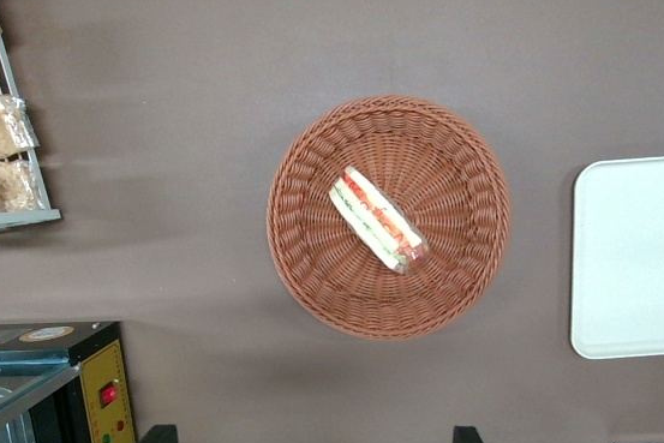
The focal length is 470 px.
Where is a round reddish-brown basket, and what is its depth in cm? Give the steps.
Location: (307, 270)
Endpoints: (267, 217), (509, 217)
Size in the image = 509 - 267 = 242 px
True size ~ 29.1 cm
Distance = focal length * true size / size in the image = 470 * 29.1 / 242 = 56.5 cm
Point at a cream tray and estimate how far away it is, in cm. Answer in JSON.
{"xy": [658, 253], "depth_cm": 61.3}
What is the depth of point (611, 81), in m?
0.571
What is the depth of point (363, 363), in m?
0.662
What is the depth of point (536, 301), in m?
0.635
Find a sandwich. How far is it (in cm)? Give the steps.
Location: (377, 221)
Endpoints: (359, 235), (392, 204)
Size in the image = sqrt((392 - 359)**2 + (235 - 204)**2) = 45 px
True size ~ 5.1 cm
Distance = focal length * true size / size in the image = 470 * 5.1 / 45 = 53.3 cm
